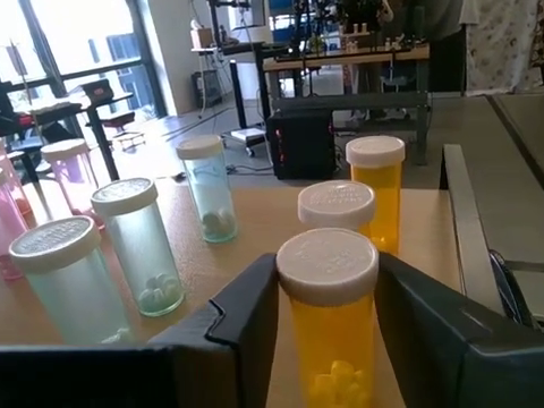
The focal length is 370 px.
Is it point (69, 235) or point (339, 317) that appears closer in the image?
point (339, 317)

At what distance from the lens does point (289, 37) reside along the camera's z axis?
3476 millimetres

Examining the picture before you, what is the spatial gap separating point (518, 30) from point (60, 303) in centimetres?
534.0

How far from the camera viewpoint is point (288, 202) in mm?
270

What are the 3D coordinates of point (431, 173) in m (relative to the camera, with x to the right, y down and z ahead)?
(1.171, -0.220, 2.625)

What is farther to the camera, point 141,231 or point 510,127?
point 510,127

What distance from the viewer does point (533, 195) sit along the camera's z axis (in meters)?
2.170

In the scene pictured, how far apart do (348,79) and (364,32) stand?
21.92 inches

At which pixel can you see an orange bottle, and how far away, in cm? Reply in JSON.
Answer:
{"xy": [325, 313], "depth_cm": 8.9}

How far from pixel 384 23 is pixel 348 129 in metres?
1.057

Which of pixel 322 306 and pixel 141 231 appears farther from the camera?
pixel 141 231

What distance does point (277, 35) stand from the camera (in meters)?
3.606

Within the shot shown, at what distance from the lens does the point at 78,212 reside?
26.4cm

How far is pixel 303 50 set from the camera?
9.785 ft

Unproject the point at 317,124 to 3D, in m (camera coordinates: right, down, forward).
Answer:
(0.336, -0.577, 2.643)

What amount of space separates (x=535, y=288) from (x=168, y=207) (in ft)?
5.641

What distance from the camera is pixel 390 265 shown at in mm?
93

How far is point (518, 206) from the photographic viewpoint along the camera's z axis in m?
2.085
